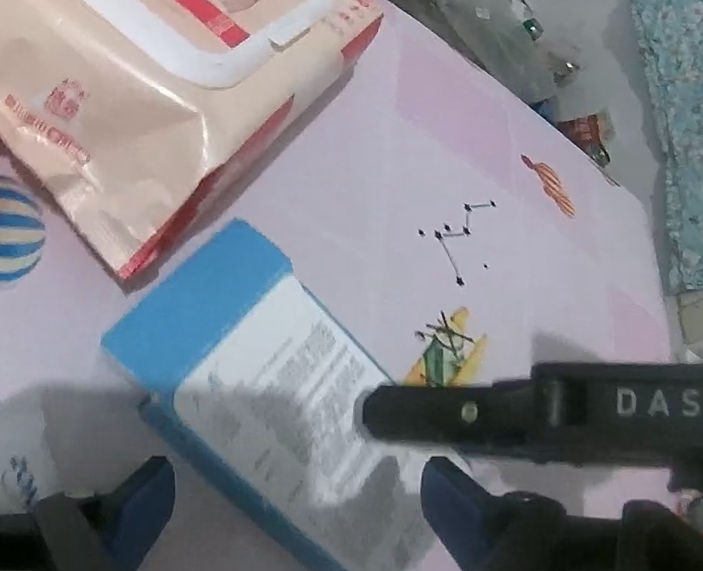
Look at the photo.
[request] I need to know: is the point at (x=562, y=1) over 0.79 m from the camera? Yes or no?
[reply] Yes.
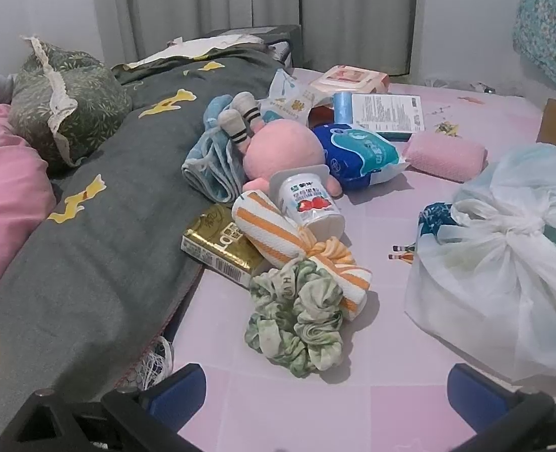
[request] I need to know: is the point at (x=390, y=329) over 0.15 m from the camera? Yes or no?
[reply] Yes.
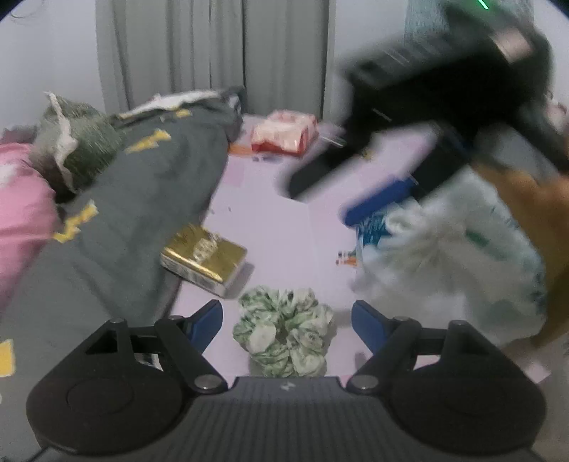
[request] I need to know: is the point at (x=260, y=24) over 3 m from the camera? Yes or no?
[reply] No.
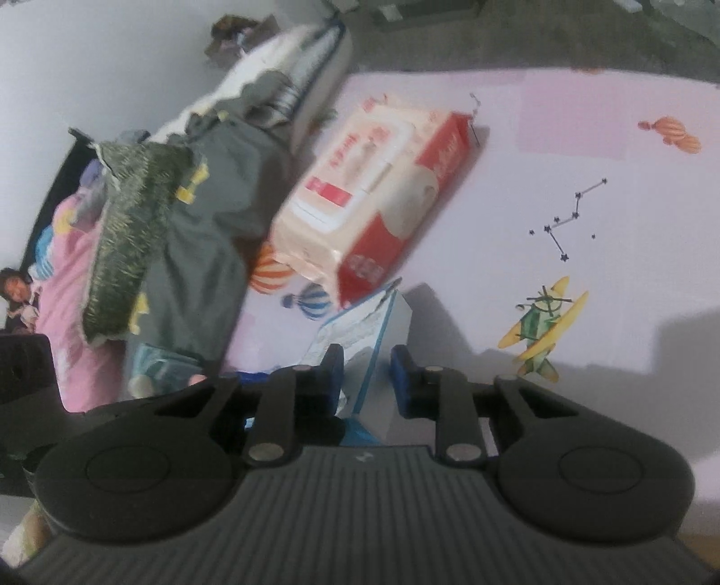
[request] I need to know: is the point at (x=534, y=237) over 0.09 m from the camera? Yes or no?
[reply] Yes.
